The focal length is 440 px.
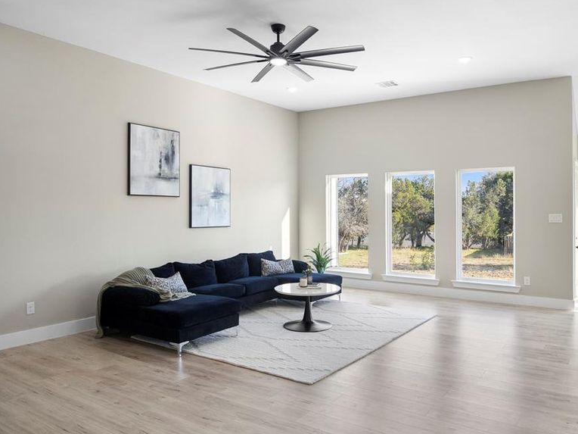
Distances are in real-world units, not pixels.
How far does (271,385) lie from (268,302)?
3119 mm

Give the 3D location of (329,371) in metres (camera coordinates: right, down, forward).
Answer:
(0.35, 1.32, 3.77)

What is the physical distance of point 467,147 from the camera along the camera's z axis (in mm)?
6897

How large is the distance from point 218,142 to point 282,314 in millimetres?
2873

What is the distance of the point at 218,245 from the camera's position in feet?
22.7

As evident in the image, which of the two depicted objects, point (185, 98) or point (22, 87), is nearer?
point (22, 87)

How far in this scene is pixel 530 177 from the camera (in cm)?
639

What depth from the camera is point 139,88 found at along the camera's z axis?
226 inches

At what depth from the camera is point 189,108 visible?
6.42 m

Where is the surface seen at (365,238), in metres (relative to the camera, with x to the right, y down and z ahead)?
(1.41, 0.40, 8.02)

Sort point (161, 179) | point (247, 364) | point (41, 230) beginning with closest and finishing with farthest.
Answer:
point (247, 364) < point (41, 230) < point (161, 179)

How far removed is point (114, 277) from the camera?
5.49 metres

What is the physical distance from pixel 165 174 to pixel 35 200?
5.56ft

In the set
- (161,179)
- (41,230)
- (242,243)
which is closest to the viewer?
(41,230)

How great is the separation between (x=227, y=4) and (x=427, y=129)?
4.31 metres

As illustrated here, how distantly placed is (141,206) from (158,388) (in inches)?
114

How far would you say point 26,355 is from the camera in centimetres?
431

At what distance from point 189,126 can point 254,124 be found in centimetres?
148

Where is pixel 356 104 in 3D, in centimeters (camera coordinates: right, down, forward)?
(123, -204, 793)

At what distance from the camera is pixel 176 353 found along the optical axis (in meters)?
4.34

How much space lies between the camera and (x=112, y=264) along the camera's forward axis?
215 inches

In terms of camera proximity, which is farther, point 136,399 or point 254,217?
point 254,217

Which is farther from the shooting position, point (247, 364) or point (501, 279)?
point (501, 279)
